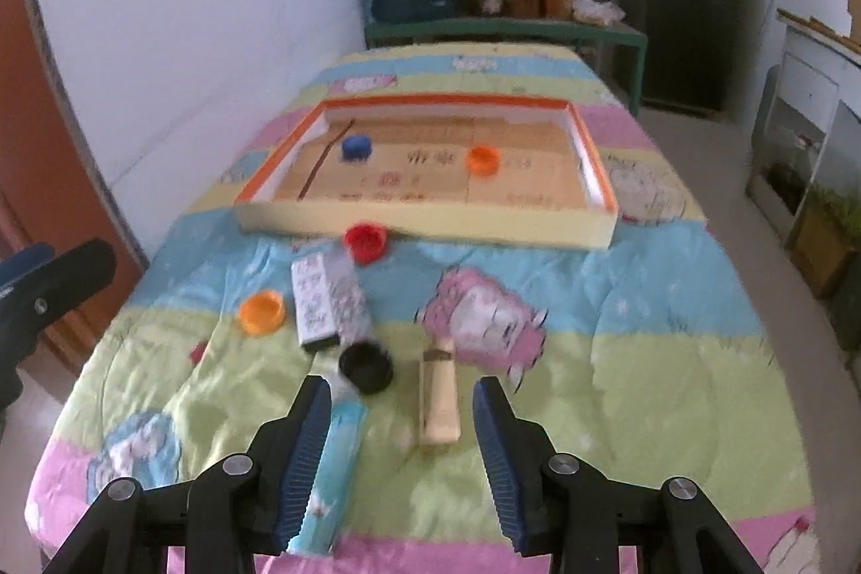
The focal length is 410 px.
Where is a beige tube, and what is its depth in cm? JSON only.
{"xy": [438, 389], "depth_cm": 19.4}
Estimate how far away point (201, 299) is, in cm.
27.9
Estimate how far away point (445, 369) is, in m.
0.202
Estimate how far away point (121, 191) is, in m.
0.290
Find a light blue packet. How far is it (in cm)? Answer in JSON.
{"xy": [329, 478], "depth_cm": 17.1}
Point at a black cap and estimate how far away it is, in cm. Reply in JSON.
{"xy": [367, 366], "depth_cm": 21.5}
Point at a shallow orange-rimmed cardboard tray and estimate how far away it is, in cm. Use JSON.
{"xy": [412, 221], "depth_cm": 28.9}
